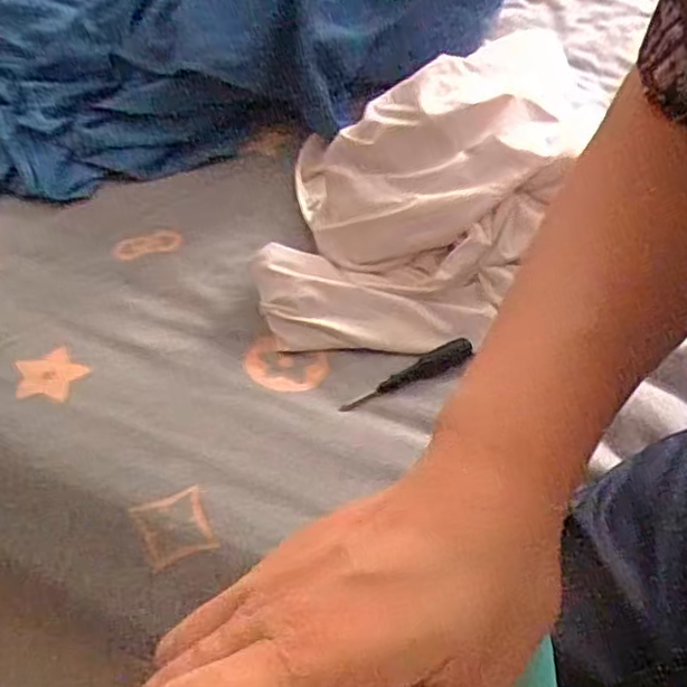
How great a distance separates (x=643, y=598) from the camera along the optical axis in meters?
0.309

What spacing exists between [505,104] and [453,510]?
430 millimetres

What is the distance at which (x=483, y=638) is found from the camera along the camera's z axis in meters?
0.177

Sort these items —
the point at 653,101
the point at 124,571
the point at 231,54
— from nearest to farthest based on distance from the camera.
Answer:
the point at 653,101 → the point at 124,571 → the point at 231,54

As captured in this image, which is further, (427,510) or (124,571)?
(124,571)

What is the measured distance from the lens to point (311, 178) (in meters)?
0.636

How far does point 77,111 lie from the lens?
0.669 meters

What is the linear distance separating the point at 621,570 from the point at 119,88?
57.9cm

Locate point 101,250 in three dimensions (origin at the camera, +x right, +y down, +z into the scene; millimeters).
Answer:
(-196, -75, 612)

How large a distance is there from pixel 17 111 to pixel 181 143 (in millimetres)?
151

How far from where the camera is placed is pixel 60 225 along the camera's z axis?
63.1cm

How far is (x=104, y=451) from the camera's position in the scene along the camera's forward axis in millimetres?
487

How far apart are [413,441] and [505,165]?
8.62 inches

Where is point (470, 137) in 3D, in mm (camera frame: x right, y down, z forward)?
(96, -155, 541)

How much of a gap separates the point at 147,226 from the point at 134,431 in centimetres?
20.2

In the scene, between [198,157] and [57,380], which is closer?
[57,380]

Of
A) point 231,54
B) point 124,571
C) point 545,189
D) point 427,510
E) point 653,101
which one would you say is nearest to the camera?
point 427,510

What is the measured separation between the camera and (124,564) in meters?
0.472

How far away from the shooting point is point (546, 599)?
19.1 centimetres

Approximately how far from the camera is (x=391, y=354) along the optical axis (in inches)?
20.89

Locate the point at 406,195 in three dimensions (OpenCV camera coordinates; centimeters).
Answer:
(4.8, -11.0, 54.0)

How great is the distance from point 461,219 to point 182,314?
0.223 meters
